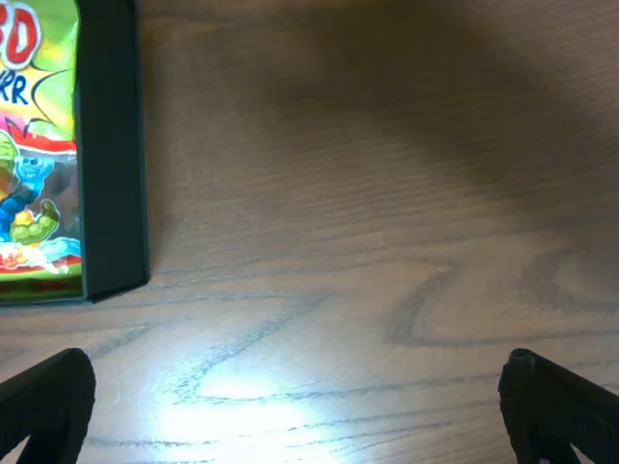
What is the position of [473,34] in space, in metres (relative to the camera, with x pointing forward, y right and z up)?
(0.277, 0.108, 0.131)

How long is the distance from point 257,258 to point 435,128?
143mm

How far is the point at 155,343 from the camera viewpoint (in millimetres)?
260

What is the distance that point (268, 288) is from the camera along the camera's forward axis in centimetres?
26.5

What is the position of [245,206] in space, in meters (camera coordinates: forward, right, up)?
(0.265, -0.041, 0.016)

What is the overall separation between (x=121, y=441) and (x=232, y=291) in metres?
0.12

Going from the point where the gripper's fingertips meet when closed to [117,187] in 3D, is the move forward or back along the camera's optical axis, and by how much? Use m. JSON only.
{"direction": "forward", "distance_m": 0.132}

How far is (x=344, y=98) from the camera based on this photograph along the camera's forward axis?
27.1cm

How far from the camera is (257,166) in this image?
26.7 cm

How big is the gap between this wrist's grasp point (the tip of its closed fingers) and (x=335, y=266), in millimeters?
175

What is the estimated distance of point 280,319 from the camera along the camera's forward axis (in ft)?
0.87

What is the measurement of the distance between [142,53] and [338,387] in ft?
0.81

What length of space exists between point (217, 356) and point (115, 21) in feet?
0.68

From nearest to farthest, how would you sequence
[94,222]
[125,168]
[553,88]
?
[94,222] → [125,168] → [553,88]

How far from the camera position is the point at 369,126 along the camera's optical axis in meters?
0.27

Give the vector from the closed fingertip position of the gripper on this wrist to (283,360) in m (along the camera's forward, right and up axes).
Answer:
(0.170, -0.013, -0.047)

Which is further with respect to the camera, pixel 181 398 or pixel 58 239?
pixel 181 398

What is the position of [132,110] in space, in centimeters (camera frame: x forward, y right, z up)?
(25.1, -10.8, 7.4)

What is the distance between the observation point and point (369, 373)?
10.57 inches

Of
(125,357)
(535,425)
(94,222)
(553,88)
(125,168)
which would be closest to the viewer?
(535,425)

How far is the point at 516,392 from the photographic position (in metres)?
0.09

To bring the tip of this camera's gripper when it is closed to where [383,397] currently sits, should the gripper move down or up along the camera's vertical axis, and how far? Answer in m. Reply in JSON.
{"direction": "down", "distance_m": 0.071}

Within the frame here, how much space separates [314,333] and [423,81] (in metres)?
0.18

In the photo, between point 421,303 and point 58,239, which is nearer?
point 58,239

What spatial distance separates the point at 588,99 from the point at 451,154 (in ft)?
0.33

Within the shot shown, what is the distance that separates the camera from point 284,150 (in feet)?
0.88

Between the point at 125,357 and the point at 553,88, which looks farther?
the point at 553,88
